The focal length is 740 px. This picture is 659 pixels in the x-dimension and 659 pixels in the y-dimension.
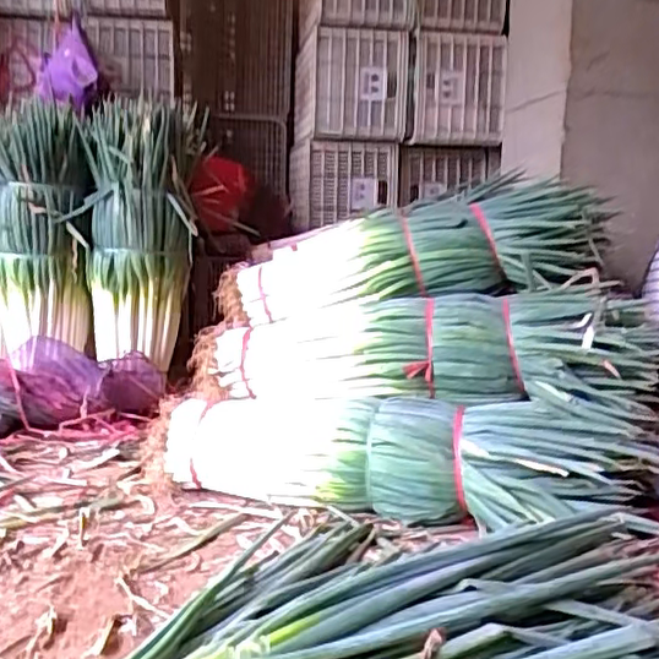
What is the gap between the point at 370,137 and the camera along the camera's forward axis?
2.57 metres

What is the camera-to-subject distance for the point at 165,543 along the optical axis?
1274 mm

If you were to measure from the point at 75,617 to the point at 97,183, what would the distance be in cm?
184.7

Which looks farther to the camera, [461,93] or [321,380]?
[461,93]

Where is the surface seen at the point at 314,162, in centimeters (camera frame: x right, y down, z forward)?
(-5.7, -61.8, 275.2)

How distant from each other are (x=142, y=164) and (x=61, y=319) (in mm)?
606

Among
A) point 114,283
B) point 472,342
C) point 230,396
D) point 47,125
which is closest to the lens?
point 472,342

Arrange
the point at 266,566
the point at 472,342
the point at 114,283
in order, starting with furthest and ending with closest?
the point at 114,283 > the point at 472,342 > the point at 266,566

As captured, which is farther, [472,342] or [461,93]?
[461,93]

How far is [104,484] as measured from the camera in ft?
5.19

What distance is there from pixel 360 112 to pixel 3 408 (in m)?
1.46

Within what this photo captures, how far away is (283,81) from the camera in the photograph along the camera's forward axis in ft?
8.94

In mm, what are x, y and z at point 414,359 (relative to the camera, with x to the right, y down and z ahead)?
(160, 56, 1399)

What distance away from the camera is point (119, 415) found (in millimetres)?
1989

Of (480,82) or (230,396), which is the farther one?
(480,82)

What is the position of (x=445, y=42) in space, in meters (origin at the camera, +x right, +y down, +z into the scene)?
(0.375, -0.932, 2.419)

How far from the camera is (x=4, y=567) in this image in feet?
3.85

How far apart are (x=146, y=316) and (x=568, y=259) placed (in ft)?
4.71

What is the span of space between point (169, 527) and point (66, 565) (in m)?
0.20

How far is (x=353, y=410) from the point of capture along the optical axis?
4.535 ft

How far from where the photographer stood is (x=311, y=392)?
1.50 metres

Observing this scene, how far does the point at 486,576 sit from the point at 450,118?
1.95 metres

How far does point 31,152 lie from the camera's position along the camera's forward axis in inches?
99.16
